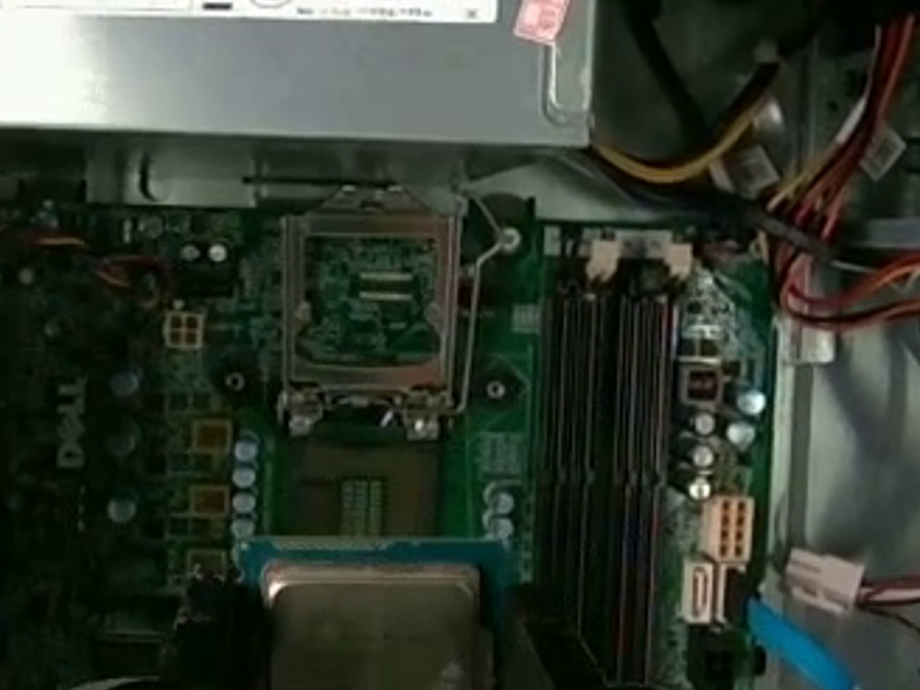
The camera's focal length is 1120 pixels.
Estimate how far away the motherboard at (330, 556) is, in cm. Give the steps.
Real span ≈ 21.4 cm
Edges: (12, 556), (758, 556)
Span in the image = 758 − 12 = 746 px
Depth = focal length × real span / span in the image = 1120 × 21.4 / 746 = 32.1 cm
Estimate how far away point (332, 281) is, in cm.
32.0
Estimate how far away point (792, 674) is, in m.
0.33
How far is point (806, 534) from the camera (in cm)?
34.2
